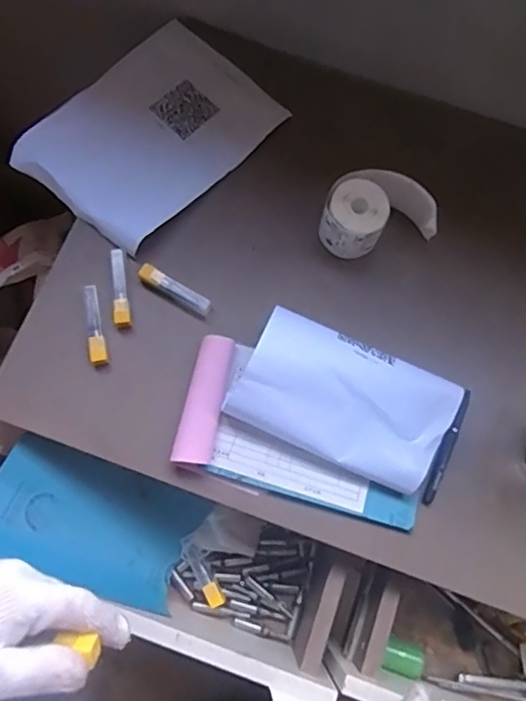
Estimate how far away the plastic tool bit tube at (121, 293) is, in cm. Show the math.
Edge pixels: (116, 248), (123, 328)
Real span across the view ≈ 8.9 cm
Apparent span = sqrt((123 - 116)^2 + (328 - 248)^2) = 80 px
Focal length ≈ 560 px
Depth = focal length * real span / apparent span = 560 * 8.9 / 80 = 62.3 cm
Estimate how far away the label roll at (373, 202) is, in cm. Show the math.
Edge pixels: (320, 219), (437, 218)
Real span across the view ≈ 13.4 cm
Apparent span = sqrt((437 - 320)^2 + (219 - 218)^2) = 117 px
Depth = focal length * real span / apparent span = 560 * 13.4 / 117 = 64.1 cm
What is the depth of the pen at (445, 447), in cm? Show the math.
Edge pixels: (468, 390), (424, 505)
Real span across the view ≈ 13.2 cm
Apparent span = sqrt((468 - 424)^2 + (505 - 390)^2) = 123 px
Depth = focal length * real span / apparent span = 560 * 13.2 / 123 = 60.1 cm
